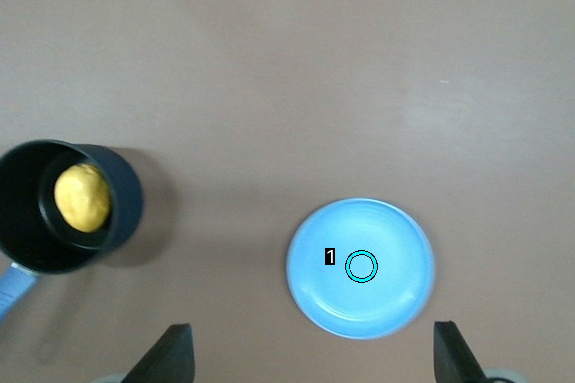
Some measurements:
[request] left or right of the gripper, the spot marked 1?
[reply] Easy: right.
